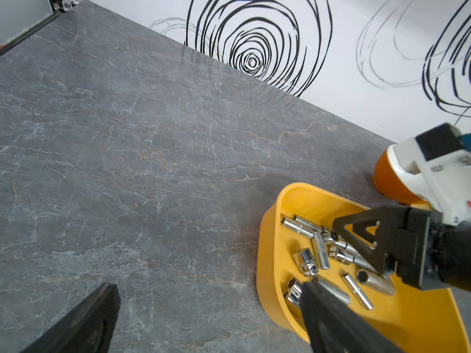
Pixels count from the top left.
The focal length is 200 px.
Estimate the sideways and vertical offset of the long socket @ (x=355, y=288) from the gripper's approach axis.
Right 8.0 inches, then down 6.4 inches.

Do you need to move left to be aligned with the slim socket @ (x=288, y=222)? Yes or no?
No.

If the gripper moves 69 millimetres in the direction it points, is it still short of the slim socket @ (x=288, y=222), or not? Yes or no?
Yes.

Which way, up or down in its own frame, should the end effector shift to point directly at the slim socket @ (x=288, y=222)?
Down.

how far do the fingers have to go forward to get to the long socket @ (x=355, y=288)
Around 4.6 inches.

